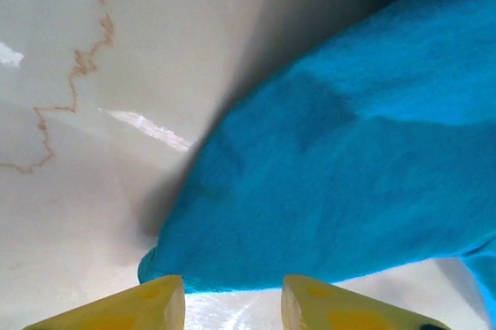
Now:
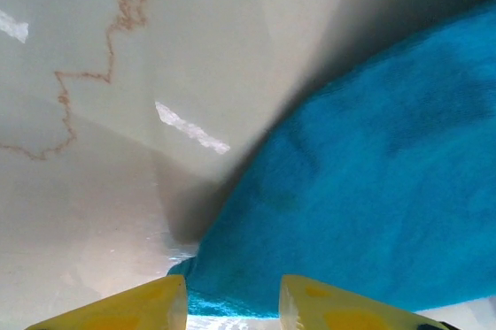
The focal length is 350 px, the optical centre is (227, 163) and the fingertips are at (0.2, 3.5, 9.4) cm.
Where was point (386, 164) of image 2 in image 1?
[301, 159]
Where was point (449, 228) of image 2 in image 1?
[361, 209]
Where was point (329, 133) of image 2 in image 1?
[248, 138]
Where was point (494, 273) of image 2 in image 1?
[406, 244]
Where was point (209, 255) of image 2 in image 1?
[167, 242]
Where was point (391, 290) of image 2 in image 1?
[320, 263]
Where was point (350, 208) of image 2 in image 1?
[277, 197]
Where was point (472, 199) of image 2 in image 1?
[376, 184]
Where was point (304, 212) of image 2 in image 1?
[239, 202]
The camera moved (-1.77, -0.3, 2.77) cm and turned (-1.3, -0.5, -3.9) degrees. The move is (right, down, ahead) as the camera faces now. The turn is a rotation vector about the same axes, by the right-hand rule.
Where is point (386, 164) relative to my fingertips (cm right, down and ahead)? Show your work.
Match in image 1: (301, 159)
Lens distortion: small
Corrected for the turn = (301, 159) rotated by (1.3, 0.5, 3.9) degrees = (305, 156)
Shift in x = 305 - 386 = -81 px
Pixels from centre = 305 - 227 = 78 px
Depth = (focal length * move right - pixels from centre * move ahead) / shift = (350 * (-1.77) - 78 * 2.77) / (-81) = (-619.5 - 216.06) / (-81) = -835.56 / (-81) = 10.3 cm
Right of the camera = (x - centre x) * depth / focal length = (386 - 227) * 10.3 / 350 = 4.7 cm
Down from the camera = (y - centre y) * depth / focal length = (164 - 163) * 10.3 / 350 = 0.0 cm
Offset = (right, down, depth) - fingertips = (4.7, 0.0, 10.3) - (0.2, 3.5, 9.4) = (4.5, -3.5, 0.9) cm
Is that point where the fingertips would close? no
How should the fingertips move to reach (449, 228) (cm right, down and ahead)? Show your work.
Match in image 1: (361, 209)
Lens distortion: small
Corrected for the turn = (361, 209) rotated by (1.3, 0.5, 3.9) degrees = (361, 210)
Shift in x = 361 - 449 = -88 px
Pixels from centre = 361 - 227 = 134 px
Depth = (focal length * move right - pixels from centre * move ahead) / shift = (350 * (-1.77) - 134 * 2.77) / (-88) = (-619.5 - 371.18) / (-88) = -990.68 / (-88) = 11.3 cm
Right of the camera = (x - centre x) * depth / focal length = (449 - 227) * 11.3 / 350 = 7.2 cm
Down from the camera = (y - centre y) * depth / focal length = (228 - 163) * 11.3 / 350 = 2.1 cm
Offset = (right, down, depth) - fingertips = (7.2, 2.1, 11.3) - (0.2, 3.5, 9.4) = (7.0, -1.4, 1.9) cm
Is that point where the fingertips would close? no
